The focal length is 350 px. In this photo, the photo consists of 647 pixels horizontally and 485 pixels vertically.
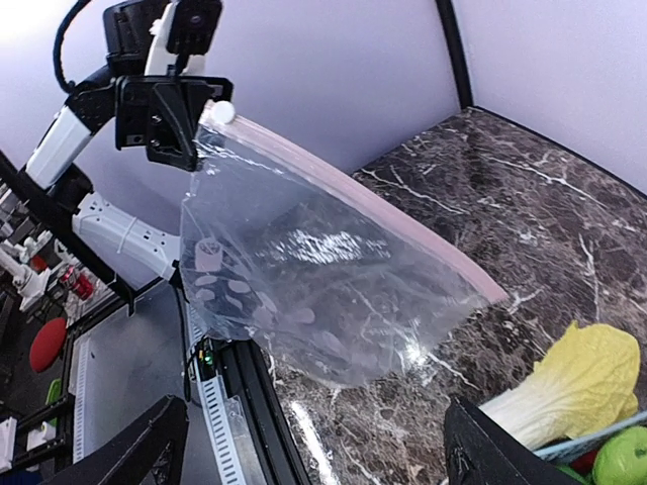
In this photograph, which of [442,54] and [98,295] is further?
[98,295]

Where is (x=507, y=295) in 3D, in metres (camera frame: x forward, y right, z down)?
(0.437, 0.275, 0.074)

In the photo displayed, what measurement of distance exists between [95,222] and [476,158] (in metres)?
0.72

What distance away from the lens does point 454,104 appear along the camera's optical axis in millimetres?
829

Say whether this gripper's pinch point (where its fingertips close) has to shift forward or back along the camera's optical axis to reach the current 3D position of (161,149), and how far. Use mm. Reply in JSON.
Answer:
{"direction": "forward", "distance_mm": 154}

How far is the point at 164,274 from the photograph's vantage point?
20.86 inches

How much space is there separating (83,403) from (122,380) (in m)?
0.14

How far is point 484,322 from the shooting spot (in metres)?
0.43

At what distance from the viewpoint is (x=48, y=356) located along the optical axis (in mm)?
1318

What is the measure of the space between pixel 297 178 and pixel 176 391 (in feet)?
1.68

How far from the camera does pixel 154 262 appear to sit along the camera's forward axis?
0.52 metres

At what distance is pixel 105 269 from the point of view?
717 mm

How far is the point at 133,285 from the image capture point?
78.2 centimetres

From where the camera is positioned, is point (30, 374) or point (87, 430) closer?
point (87, 430)

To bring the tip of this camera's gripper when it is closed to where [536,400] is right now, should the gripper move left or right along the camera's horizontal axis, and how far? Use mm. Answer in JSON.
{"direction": "right", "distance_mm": 220}

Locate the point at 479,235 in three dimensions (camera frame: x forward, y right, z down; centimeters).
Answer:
(52.5, 27.1, -1.2)

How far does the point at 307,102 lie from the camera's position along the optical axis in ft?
2.27

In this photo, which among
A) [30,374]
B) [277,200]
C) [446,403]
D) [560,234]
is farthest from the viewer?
[30,374]

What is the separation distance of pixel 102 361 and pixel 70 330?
26.0 centimetres

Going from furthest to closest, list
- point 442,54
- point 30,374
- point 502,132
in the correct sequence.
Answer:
point 30,374 > point 442,54 > point 502,132

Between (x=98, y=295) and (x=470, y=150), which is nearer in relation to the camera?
(x=470, y=150)

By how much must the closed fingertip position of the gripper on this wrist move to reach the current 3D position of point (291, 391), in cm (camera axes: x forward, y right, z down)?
(37.9, -3.3, 16.4)

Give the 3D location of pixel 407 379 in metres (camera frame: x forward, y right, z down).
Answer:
(0.421, 0.123, 0.179)

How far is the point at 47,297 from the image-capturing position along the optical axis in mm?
1011

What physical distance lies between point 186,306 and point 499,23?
0.90 metres

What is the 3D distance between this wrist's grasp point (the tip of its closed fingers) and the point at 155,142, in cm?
23.6

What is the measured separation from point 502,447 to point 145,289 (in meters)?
0.86
